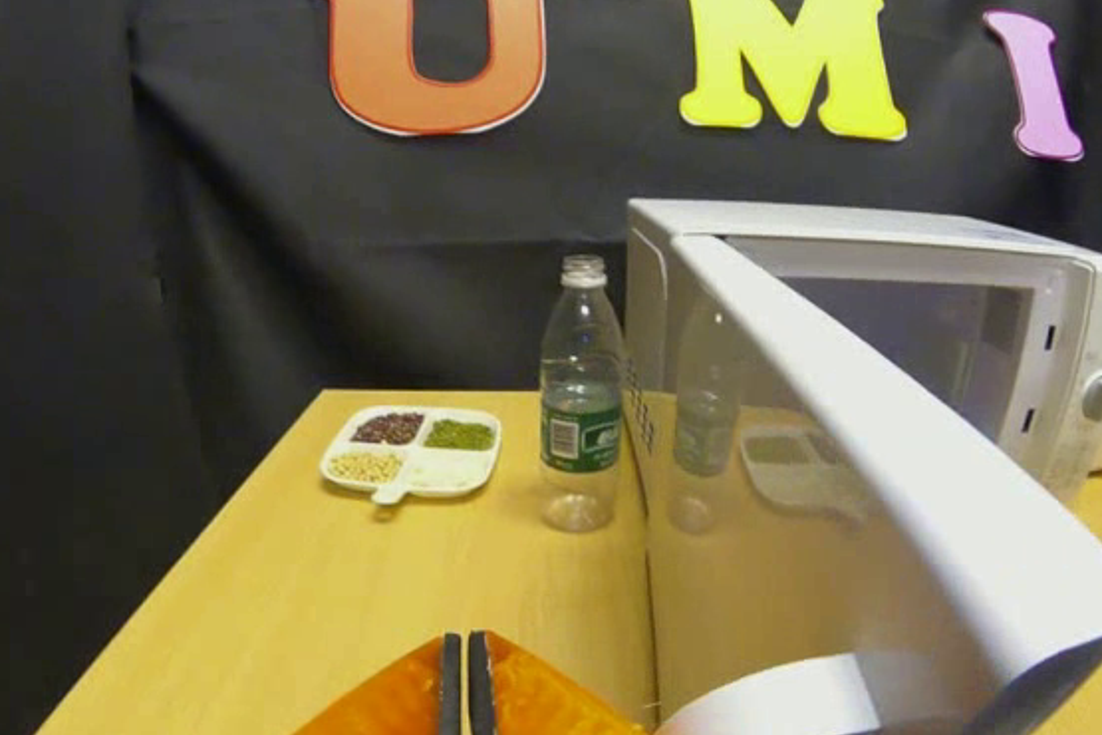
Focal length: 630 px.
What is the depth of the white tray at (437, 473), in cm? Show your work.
True size ≈ 16.3 cm
Edges: (324, 454), (497, 454)
Size in pixels = 497 - 324 = 173 px
Distance from the camera = focal length * true size / size in pixels = 630 * 16.3 / 173 = 59.4 cm
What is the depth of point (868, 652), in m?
0.10
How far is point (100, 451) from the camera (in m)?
0.71
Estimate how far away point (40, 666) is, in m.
0.62
